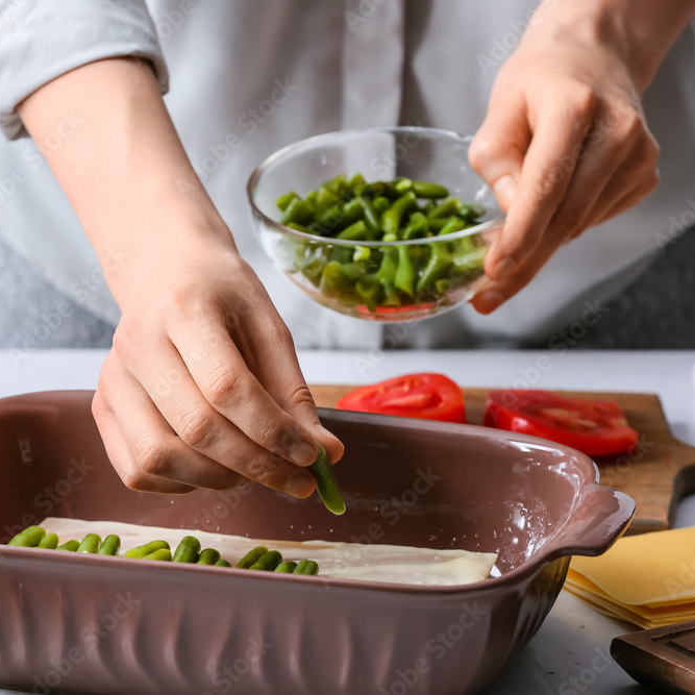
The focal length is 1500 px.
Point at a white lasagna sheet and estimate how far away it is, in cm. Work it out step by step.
Pixel: (319, 551)
Opposite edges: (41, 523), (488, 573)
Apparent span = √((488 − 41)² + (573 − 523)²) = 450 px
True span ≈ 19.1 cm
Depth = focal length × true span / apparent span = 1500 × 19.1 / 450 = 63.7 cm
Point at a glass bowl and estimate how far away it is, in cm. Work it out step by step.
Pixel: (376, 261)
Opposite edges: (247, 192), (487, 250)
Apparent span = √((487 − 247)² + (250 − 192)²) = 247 px
True span ≈ 12.0 cm
Depth = focal length × true span / apparent span = 1500 × 12.0 / 247 = 72.9 cm
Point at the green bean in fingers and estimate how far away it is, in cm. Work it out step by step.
Pixel: (327, 482)
Opposite edges: (319, 445), (337, 514)
Apparent span = √((337 − 319)² + (514 − 445)²) = 71 px
True span ≈ 2.8 cm
Depth = focal length × true span / apparent span = 1500 × 2.8 / 71 = 59.2 cm
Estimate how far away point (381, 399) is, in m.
0.776
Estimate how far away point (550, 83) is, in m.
0.712
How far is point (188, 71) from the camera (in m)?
0.882
